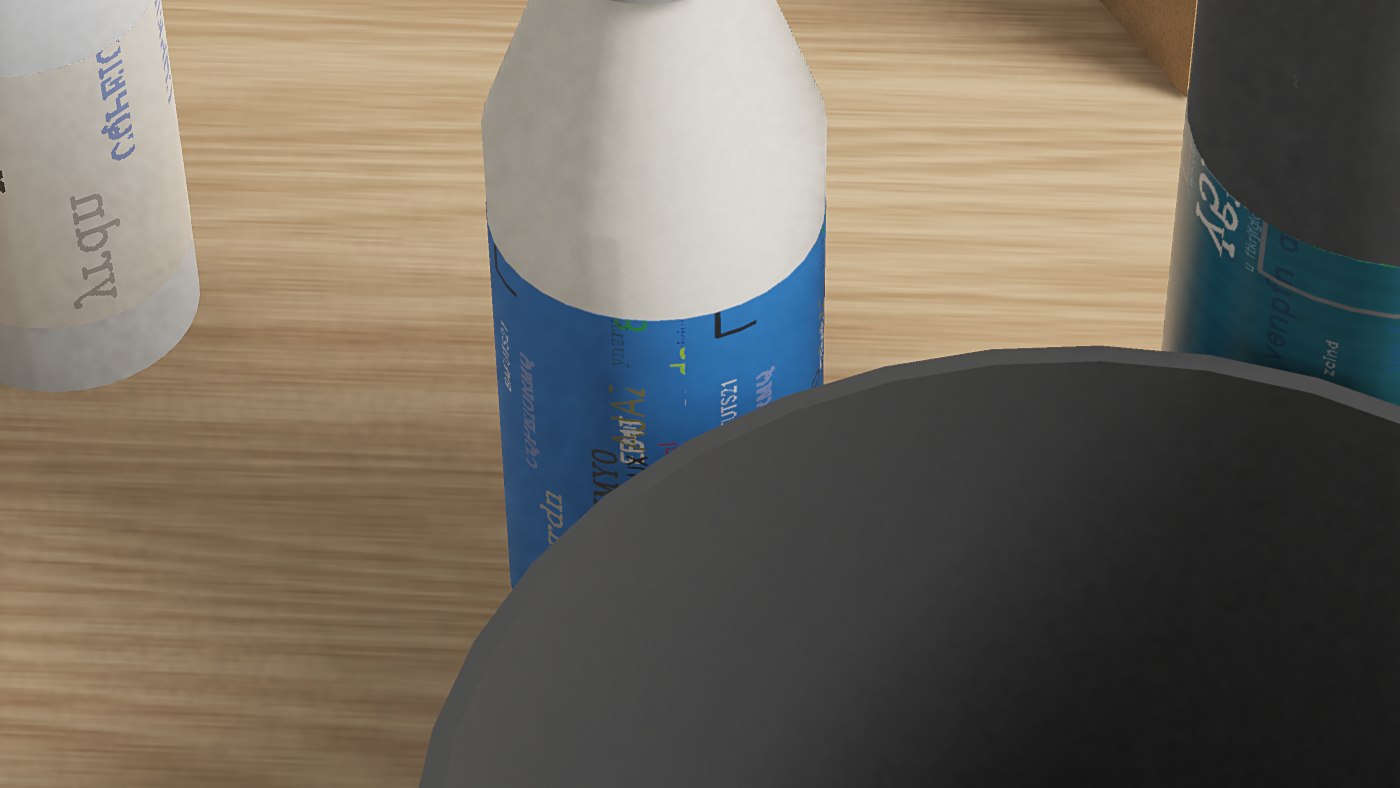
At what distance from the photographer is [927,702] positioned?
1.914 ft

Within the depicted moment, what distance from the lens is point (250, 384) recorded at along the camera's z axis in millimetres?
671

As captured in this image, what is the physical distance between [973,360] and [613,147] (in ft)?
0.18

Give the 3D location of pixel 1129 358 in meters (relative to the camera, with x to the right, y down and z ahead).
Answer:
(0.058, -0.005, 0.539)

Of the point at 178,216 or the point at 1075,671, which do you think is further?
the point at 178,216

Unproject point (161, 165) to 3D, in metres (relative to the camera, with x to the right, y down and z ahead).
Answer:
(-0.088, -0.037, 0.652)

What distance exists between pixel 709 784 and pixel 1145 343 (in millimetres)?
141

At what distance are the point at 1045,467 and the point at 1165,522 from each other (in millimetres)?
20

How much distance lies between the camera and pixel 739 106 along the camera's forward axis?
535 millimetres

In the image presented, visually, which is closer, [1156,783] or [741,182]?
[741,182]

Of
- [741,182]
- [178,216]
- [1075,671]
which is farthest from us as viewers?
[178,216]

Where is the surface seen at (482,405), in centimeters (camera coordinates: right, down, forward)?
(-3.6, 0.2, 66.7)

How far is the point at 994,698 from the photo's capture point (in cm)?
58.5

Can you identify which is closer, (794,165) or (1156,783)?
(794,165)

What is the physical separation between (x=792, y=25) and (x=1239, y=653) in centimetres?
20.2

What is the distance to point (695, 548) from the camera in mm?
539

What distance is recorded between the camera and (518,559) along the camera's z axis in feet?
1.99

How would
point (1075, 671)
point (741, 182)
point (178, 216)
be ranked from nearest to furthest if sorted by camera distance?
1. point (741, 182)
2. point (1075, 671)
3. point (178, 216)

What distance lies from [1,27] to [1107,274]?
195mm

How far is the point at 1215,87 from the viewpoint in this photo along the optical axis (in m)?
0.53

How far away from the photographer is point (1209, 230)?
1.776ft

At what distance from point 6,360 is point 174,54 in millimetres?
87

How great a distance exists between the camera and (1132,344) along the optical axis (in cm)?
67.5
